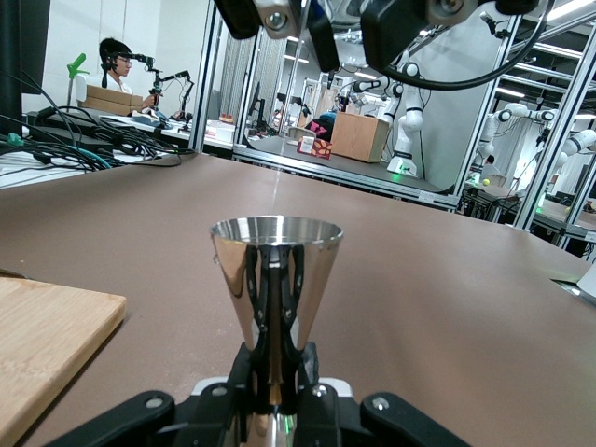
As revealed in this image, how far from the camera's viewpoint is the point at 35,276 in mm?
319

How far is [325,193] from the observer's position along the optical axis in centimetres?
108.4

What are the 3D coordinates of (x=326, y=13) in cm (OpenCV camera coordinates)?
(2.1, -14.9, 25.6)

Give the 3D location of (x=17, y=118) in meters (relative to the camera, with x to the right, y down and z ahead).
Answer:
(-0.582, -0.218, 0.749)

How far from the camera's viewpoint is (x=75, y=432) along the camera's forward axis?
0.10 metres

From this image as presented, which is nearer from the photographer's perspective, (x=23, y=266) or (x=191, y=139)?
(x=23, y=266)

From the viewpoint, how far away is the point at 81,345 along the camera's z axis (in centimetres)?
22.6

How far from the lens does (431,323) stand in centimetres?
40.7

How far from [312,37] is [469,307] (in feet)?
1.30

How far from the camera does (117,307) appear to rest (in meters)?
0.27

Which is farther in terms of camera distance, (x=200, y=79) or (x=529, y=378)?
(x=200, y=79)

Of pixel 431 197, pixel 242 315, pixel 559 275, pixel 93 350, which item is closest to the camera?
pixel 242 315

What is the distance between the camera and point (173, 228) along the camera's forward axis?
51.4 cm

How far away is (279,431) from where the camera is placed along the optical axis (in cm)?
13.3

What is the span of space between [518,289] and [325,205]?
1.509 feet

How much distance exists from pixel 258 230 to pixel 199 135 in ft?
3.93

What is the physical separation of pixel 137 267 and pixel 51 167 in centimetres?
44.1
